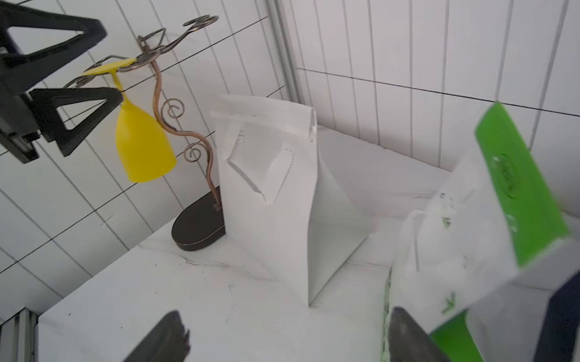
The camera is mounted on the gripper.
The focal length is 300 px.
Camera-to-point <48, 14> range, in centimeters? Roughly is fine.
21
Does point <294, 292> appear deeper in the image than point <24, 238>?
No
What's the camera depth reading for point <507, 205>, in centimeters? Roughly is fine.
18
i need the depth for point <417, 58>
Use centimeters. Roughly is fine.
48
